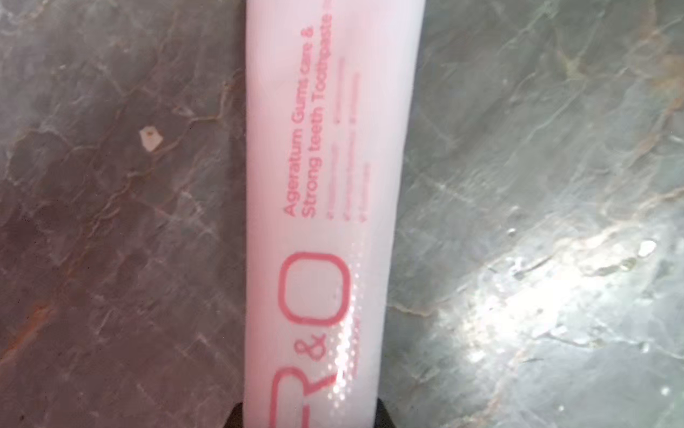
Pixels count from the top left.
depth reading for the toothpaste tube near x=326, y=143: 8.0 cm
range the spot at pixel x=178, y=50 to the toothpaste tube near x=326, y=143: 5.9 cm
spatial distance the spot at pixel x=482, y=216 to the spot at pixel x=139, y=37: 11.0 cm
